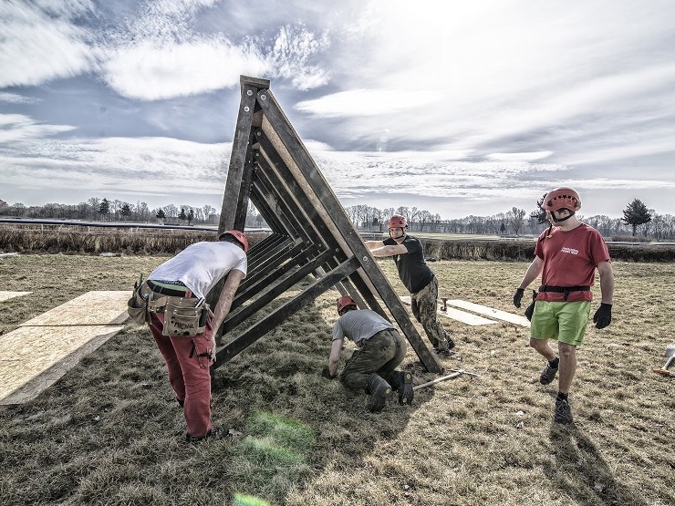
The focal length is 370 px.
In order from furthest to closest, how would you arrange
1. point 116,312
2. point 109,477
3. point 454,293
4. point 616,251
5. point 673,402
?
point 616,251 → point 454,293 → point 116,312 → point 673,402 → point 109,477

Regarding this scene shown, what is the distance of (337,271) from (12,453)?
2.72m

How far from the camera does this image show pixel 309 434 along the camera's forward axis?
9.41 ft

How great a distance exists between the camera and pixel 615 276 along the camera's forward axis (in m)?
14.7

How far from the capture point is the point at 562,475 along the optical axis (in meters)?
2.47

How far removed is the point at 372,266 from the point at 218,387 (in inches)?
74.7

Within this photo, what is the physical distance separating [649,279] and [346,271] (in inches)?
619

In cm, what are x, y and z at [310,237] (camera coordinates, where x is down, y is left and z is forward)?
(-24, 40, 562)

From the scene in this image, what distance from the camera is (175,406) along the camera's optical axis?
3.27m

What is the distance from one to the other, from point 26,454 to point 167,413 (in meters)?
0.88

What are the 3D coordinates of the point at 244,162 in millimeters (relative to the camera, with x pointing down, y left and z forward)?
(-823, 848, 3397)

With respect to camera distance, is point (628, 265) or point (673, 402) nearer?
point (673, 402)

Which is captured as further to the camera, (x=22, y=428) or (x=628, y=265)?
(x=628, y=265)

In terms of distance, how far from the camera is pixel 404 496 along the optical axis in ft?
7.32

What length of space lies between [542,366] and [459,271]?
11.5 metres

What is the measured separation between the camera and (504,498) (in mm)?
2237

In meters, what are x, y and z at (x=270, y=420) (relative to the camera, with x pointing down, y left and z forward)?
(1.36, 0.54, 3.03)

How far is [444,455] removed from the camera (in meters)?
2.66

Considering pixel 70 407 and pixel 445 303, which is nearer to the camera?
pixel 70 407

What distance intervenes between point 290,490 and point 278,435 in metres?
0.61

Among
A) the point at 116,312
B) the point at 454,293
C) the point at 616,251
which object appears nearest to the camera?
the point at 116,312

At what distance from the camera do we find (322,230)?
448 centimetres

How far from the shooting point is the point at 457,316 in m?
7.17
